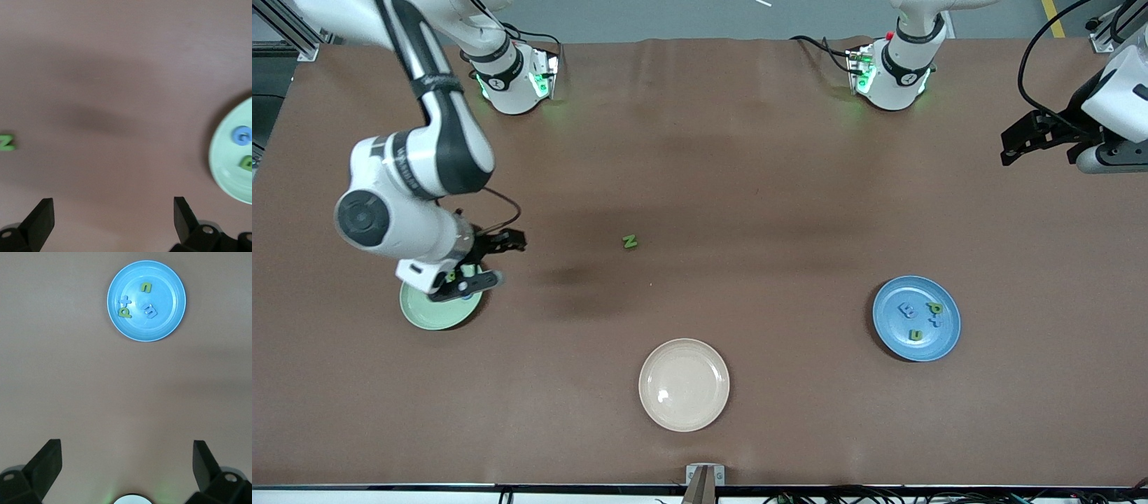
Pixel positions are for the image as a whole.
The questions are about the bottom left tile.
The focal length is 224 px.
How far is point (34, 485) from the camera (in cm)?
11.4
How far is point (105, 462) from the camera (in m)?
0.68
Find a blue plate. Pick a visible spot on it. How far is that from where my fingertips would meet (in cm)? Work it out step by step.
Where the fingertips would meet: at (127, 452), depth ≈ 16.4 cm
Blue plate: at (165, 314), depth ≈ 58.3 cm
Forward = object depth - fingertip depth = 58.3 - 16.4 = 41.9 cm
Right of the fingertips ≈ 7.5 cm
Down from the fingertips ≈ -20.2 cm
Total distance = √(forward² + right² + down²) = √(41.9² + 7.5² + (-20.2)²) = 47.1 cm
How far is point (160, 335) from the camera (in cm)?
58.4
